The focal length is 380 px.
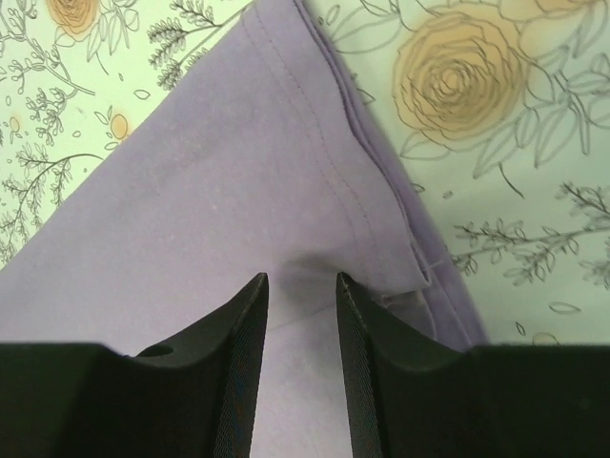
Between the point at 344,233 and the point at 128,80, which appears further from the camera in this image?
the point at 128,80

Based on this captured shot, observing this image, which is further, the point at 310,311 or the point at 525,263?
the point at 310,311

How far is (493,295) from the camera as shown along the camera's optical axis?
0.128 meters

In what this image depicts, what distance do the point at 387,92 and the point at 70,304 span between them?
24.5 centimetres

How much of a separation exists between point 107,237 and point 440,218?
17.9cm

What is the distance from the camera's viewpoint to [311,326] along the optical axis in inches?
6.64

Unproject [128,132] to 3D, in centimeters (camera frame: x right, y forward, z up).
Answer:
(-8.8, 18.4, 5.0)

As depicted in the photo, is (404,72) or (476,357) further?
(404,72)

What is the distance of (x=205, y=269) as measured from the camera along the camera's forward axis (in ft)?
0.603

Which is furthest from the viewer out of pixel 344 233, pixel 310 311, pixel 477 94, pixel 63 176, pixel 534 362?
pixel 63 176

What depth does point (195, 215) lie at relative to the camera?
177 mm

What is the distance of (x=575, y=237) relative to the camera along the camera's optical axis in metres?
0.112

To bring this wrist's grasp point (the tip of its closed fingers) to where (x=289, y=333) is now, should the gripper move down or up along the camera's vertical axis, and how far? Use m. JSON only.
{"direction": "down", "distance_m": 0.028}

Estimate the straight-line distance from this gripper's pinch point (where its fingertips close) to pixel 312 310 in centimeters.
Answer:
2.3

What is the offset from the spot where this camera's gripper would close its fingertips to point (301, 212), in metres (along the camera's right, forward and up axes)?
(0.000, 0.003, 0.028)

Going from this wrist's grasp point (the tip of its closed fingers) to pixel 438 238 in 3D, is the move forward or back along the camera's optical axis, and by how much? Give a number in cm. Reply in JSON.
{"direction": "back", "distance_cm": 1.9}

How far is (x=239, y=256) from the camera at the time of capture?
17.3 cm

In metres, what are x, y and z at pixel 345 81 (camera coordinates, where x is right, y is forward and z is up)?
(0.014, 0.130, 0.053)

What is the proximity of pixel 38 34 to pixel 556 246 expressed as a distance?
25.5cm

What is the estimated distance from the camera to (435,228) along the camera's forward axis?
0.428 ft

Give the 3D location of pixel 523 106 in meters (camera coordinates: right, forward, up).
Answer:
(0.064, 0.109, 0.037)

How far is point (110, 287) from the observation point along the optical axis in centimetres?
22.5

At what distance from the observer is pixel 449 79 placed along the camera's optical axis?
11.6 cm

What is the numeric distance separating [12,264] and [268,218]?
0.214 metres

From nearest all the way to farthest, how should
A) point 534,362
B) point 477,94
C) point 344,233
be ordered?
point 534,362, point 477,94, point 344,233

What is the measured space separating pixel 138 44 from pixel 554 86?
163 mm
